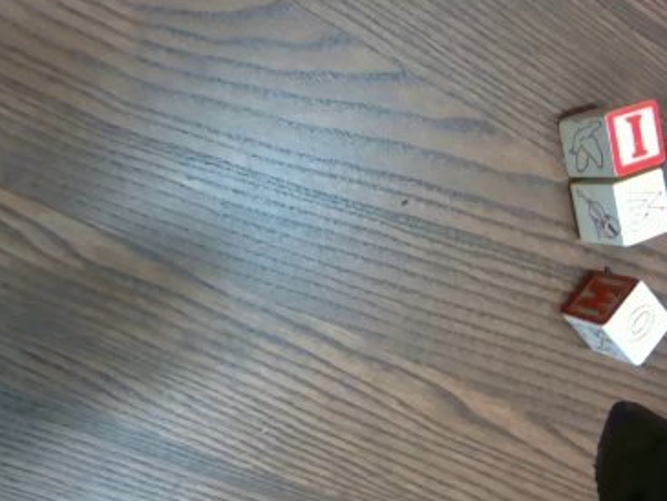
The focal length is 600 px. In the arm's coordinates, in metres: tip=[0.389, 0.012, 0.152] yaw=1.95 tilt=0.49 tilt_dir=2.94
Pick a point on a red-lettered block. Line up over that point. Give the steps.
Red-lettered block: pixel (614, 313)
Going straight down, the gripper lands at: (168, 285)
Gap right in the image ≈ 0.201 m
Gap up in the image ≈ -0.017 m
Image right, in the arm's axes = (cos(yaw), sin(yaw)) = (cos(1.95), sin(1.95)) = (-0.370, 0.929)
Image up, in the arm's axes = (-sin(yaw), cos(yaw)) = (-0.929, -0.370)
Move = gap right × image right + gap up × image up = 0.201 × (-0.370, 0.929) + (-0.017) × (-0.929, -0.370) = (-0.059, 0.193) m
New position = tip + move = (0.389, 0.012) + (-0.059, 0.193) = (0.330, 0.205) m
Distance to move = √((-0.059)² + 0.193²) = 0.202 m
Lined up to begin with (within 0.02 m)? 0.202 ≥ 0.02, so no
